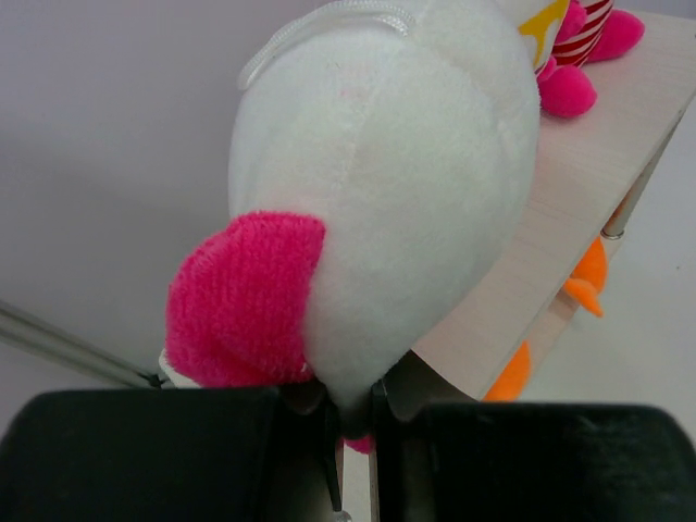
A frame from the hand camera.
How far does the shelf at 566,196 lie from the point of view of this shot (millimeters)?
302 mm
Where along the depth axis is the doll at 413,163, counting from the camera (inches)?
3.1 in
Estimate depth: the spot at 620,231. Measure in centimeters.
57.6 cm
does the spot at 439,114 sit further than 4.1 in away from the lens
Nope
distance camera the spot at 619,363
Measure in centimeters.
55.3 cm
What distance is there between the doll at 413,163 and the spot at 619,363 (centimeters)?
60.1 cm
